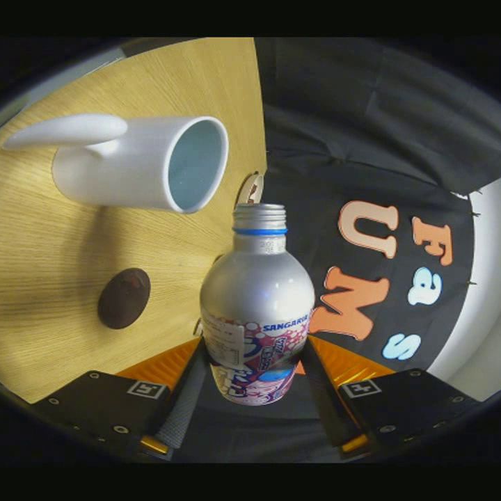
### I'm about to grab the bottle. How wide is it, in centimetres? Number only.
6.1

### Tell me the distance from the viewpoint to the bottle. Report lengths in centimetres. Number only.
10.4

